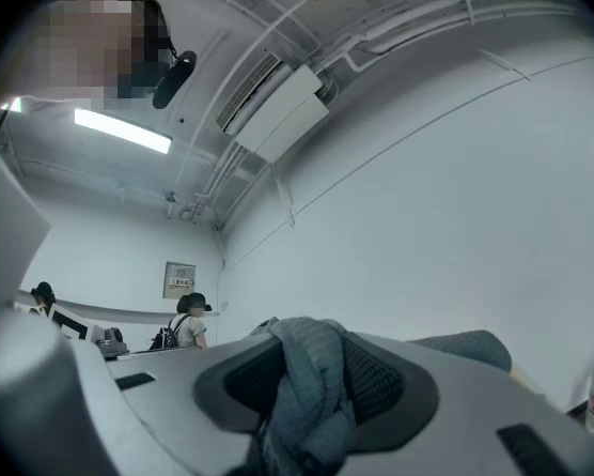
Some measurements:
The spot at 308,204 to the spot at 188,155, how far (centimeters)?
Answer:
158 cm
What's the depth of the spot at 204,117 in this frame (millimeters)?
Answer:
1353 mm
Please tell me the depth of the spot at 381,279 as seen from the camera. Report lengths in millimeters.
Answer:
888 mm
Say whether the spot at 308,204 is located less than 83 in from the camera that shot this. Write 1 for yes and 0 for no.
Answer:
1
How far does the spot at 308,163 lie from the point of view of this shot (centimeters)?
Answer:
172 cm
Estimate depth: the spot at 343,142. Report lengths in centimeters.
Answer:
142 cm
